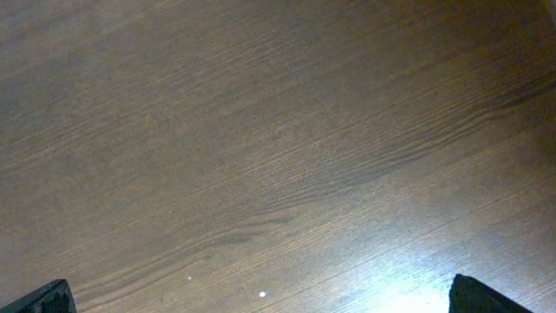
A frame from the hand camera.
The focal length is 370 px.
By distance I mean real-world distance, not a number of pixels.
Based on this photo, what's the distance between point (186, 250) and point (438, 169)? The distance is about 0.292 m.
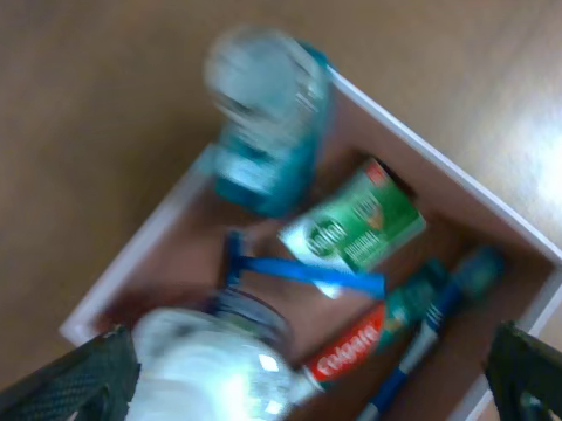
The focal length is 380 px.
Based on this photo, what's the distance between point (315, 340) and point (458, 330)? The distance is about 0.102 m.
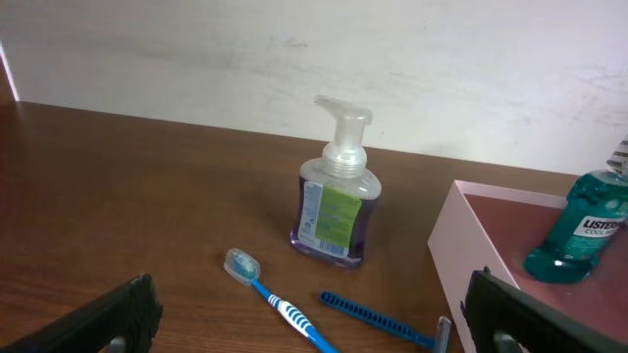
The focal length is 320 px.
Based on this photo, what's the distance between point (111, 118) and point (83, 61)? The distance is about 0.106 m.
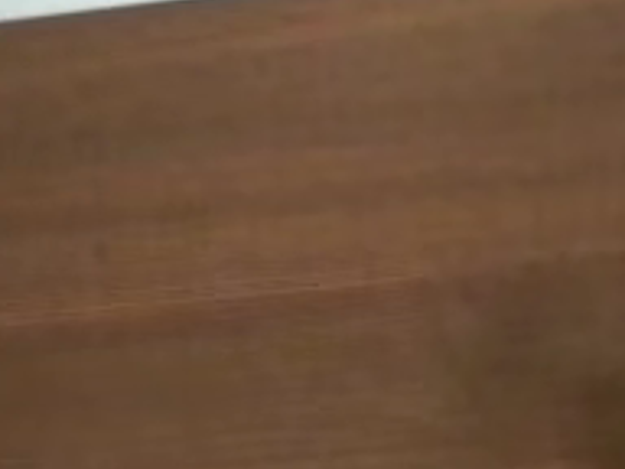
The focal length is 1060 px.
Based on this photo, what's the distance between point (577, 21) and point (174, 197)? The distance is about 0.205 m.
